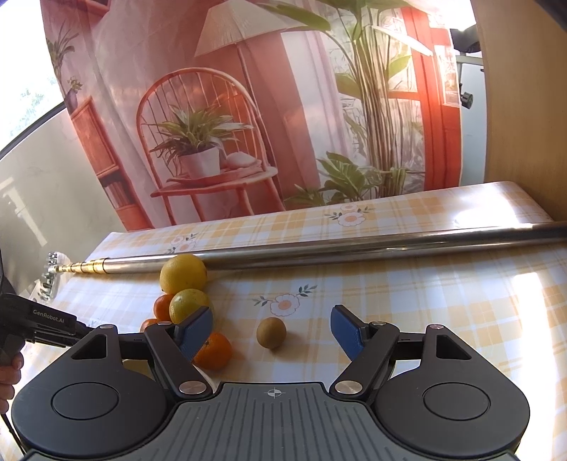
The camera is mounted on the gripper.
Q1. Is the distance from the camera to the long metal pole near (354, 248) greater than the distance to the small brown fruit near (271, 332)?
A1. yes

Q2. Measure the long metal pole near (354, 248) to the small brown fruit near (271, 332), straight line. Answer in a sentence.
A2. The distance of the long metal pole near (354, 248) from the small brown fruit near (271, 332) is about 12.7 cm.

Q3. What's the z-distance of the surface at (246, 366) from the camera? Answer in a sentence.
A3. The distance between the lens and the surface at (246, 366) is 22.5 cm.

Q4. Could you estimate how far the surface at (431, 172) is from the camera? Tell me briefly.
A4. The surface at (431, 172) sits 54.7 cm from the camera.

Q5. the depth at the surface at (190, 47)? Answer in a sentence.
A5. In this image, the depth of the surface at (190, 47) is roughly 50.2 cm.

